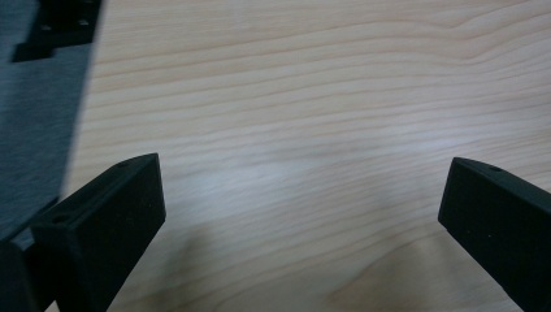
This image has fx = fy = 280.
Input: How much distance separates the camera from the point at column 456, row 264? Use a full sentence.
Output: The distance between the lens and the point at column 456, row 264 is 9.9 centimetres.
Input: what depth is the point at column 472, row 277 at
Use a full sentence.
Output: Along the camera's viewing axis, the point at column 472, row 277 is 9.7 centimetres out.
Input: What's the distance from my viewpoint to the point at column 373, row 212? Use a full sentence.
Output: The estimated depth of the point at column 373, row 212 from the camera is 10.9 centimetres.
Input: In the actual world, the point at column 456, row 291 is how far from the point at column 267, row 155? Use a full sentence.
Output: The direct distance between the point at column 456, row 291 and the point at column 267, row 155 works out to 8.5 centimetres.
